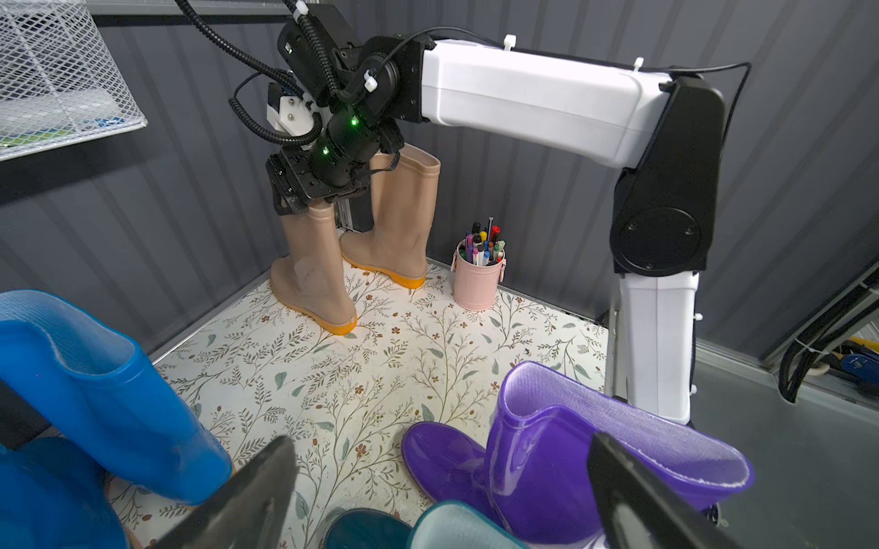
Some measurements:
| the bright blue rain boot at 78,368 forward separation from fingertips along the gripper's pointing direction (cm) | 11.1 |
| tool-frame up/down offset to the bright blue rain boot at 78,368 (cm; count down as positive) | 7.4 |
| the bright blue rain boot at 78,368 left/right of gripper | left |
